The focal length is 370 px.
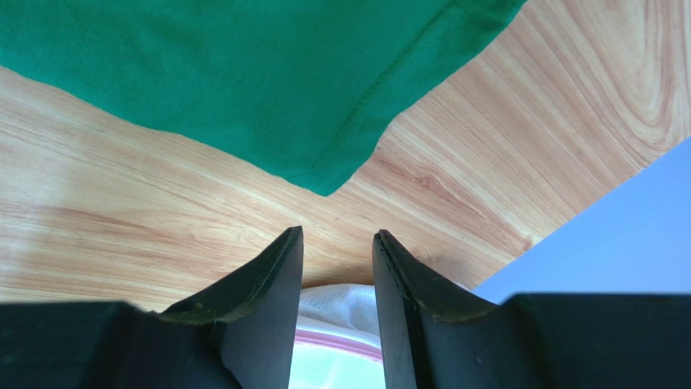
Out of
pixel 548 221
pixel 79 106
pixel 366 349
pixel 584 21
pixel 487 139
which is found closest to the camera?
pixel 79 106

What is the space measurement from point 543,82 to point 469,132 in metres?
0.041

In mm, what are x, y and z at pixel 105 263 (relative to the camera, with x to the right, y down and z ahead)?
(-117, 34, 177)

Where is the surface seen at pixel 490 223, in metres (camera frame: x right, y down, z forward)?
(0.098, 0.019, 0.251)

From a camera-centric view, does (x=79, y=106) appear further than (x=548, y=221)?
No

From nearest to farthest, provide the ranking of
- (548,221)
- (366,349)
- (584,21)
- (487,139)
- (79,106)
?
(79,106) < (584,21) < (487,139) < (366,349) < (548,221)

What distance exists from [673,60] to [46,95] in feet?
0.917

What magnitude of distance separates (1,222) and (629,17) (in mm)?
281

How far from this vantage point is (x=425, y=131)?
0.177 m

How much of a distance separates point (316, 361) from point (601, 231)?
0.253m

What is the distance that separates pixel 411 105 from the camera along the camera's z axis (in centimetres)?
16.4

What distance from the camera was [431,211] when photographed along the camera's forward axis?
0.223 m

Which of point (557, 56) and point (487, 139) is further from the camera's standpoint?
point (487, 139)

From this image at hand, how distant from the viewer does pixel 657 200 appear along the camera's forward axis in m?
0.292

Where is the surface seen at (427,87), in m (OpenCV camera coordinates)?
(0.034, -0.045, 0.155)

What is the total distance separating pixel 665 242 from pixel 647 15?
8.00 inches

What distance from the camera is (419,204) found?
215 mm

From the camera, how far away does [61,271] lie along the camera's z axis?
172 mm

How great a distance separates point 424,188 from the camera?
0.206m

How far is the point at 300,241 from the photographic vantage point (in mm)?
134

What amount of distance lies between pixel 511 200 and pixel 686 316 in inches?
8.65

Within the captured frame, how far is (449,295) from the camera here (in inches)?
3.12

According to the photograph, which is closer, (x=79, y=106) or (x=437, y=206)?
(x=79, y=106)
